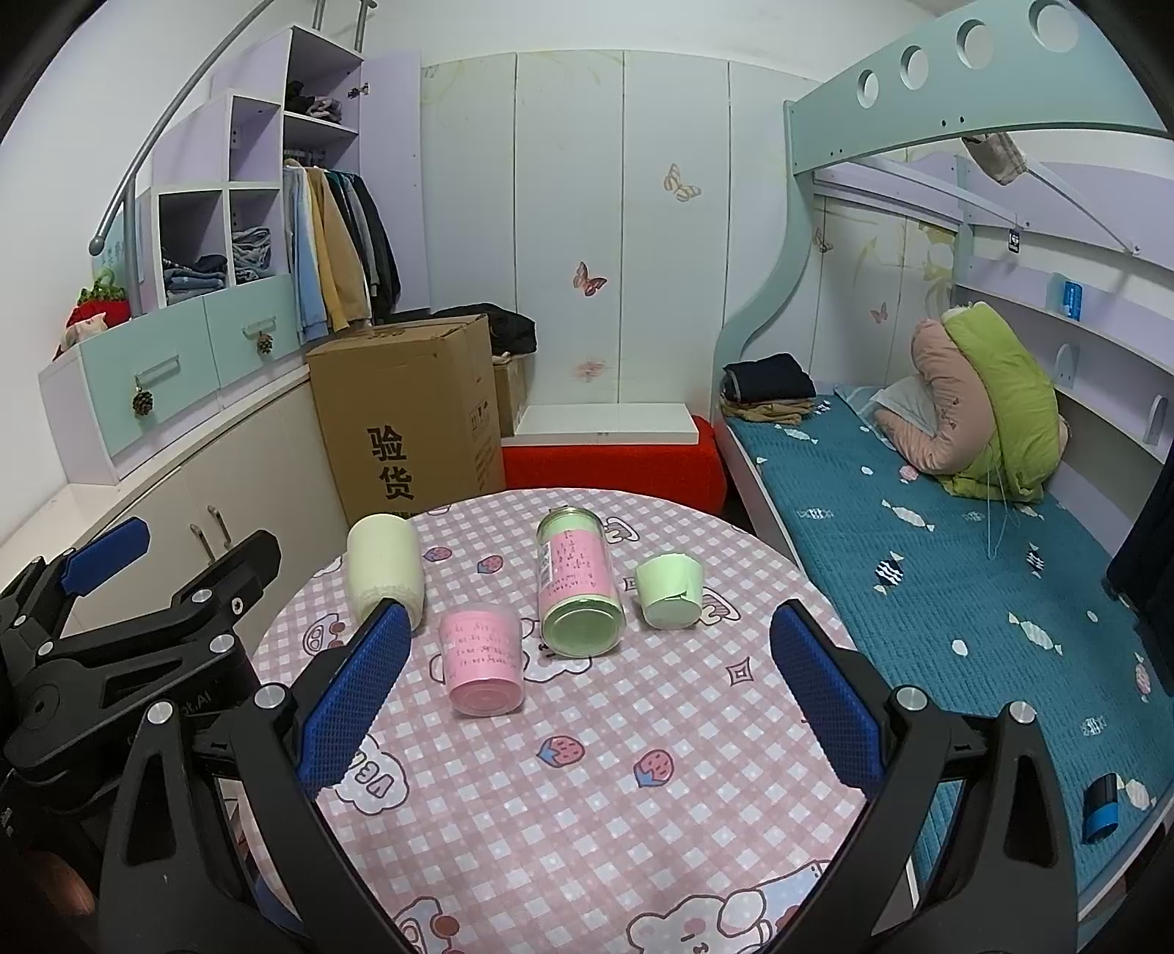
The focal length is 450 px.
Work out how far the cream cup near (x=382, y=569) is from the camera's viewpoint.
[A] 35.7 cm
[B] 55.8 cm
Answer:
A
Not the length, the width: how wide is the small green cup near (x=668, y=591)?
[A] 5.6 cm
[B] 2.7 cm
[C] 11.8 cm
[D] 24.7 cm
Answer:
A
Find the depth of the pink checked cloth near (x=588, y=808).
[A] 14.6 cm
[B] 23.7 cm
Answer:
B
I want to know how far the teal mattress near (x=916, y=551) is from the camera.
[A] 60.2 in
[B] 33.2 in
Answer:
B
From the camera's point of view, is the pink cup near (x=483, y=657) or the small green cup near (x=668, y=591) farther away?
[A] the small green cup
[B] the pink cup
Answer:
A
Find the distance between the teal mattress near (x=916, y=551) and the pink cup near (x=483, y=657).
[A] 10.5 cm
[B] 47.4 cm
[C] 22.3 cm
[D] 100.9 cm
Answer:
D
